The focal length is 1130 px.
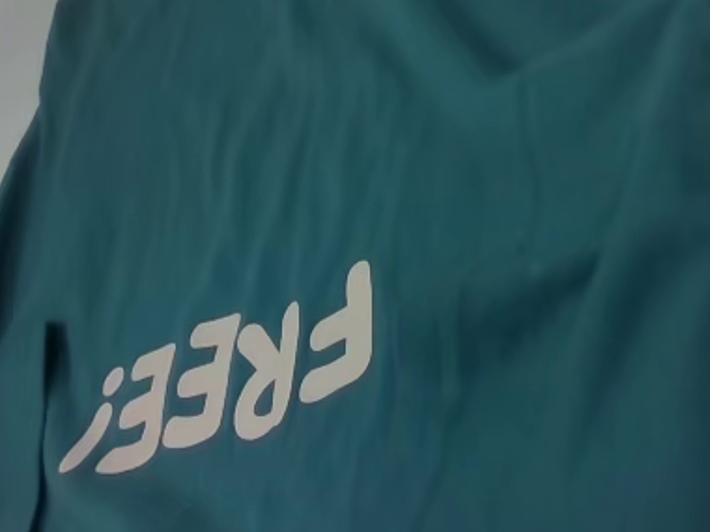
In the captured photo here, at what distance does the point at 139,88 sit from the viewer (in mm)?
628

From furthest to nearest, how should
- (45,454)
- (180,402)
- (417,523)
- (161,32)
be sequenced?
1. (161,32)
2. (45,454)
3. (180,402)
4. (417,523)

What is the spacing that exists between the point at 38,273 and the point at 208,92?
141mm

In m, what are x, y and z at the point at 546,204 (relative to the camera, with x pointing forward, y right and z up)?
(0.339, 0.058, 0.019)

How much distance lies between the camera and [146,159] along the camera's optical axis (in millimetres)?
578

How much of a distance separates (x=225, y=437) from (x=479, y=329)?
12.1 cm

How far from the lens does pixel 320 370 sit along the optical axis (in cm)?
38.3

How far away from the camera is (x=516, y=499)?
0.966ft

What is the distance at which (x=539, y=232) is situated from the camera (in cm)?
33.5

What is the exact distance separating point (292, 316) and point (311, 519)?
8.3 cm

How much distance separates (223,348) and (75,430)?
101 mm

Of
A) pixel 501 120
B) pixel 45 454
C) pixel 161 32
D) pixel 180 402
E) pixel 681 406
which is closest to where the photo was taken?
pixel 681 406

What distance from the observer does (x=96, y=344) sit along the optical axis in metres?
0.52

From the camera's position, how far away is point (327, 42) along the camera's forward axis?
488 millimetres

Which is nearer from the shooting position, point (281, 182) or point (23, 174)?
point (281, 182)

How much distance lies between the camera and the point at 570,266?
1.039 ft

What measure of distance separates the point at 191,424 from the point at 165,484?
23 mm

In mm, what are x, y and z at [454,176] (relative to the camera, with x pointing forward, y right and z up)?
(375, 33, 30)

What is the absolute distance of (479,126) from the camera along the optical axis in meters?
0.38

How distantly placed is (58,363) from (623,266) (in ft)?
1.07

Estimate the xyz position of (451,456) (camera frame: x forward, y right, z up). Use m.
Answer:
(0.319, 0.027, -0.053)

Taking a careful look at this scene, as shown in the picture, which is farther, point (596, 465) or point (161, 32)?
point (161, 32)

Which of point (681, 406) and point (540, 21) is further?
point (540, 21)
